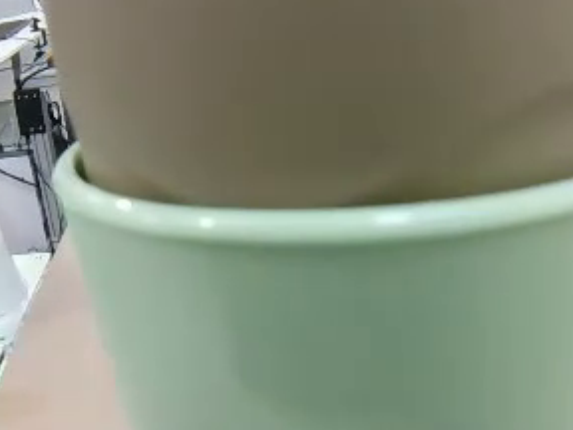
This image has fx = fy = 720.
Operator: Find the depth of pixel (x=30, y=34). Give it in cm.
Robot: Depth: 266.1 centimeters.
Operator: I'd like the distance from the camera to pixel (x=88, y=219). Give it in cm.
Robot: It's 7.3 centimeters away.
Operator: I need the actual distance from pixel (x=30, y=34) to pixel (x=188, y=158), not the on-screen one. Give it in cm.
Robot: My estimate is 287.4 centimeters.
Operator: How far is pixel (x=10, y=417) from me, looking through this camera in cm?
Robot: Roughly 48.7 centimeters.
